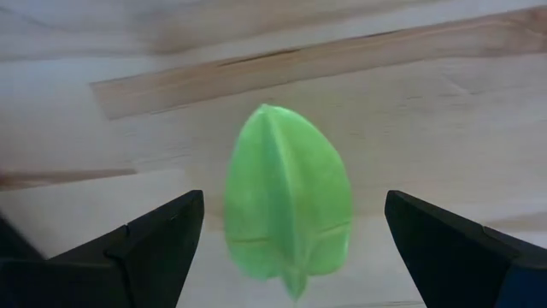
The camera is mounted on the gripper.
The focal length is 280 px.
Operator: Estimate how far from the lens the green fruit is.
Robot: about 96 millimetres
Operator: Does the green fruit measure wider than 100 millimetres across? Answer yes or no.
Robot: no
